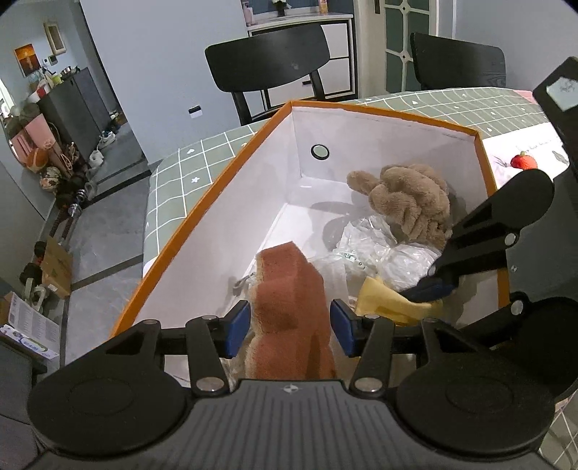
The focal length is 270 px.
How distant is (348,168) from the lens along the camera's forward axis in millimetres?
316

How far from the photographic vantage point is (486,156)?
180 mm

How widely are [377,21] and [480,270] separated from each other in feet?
6.537

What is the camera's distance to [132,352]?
7.6 cm

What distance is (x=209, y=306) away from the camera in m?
0.214

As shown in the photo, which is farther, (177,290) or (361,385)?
(177,290)

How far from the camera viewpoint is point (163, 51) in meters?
1.181

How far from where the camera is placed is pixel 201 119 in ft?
5.322

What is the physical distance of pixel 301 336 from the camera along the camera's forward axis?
152mm

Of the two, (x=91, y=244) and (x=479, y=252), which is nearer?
(x=479, y=252)

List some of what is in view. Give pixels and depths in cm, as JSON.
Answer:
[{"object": "green grid tablecloth", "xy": [202, 163], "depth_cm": 41.6}, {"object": "brown plush toy", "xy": [408, 203], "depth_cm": 19.0}, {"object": "orange-rimmed white box", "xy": [224, 174], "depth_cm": 20.1}, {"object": "rust-brown sponge", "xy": [289, 304], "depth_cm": 15.6}]

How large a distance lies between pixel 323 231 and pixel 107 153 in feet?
9.491

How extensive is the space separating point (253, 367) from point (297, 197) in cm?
23.0

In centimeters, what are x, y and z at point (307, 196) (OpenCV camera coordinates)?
(2.3, -5.5, 33.0)

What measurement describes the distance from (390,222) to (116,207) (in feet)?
6.183

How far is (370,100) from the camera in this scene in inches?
19.26

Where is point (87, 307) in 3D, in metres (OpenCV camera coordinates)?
(-1.077, 0.357, 1.103)

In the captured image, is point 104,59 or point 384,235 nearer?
point 384,235
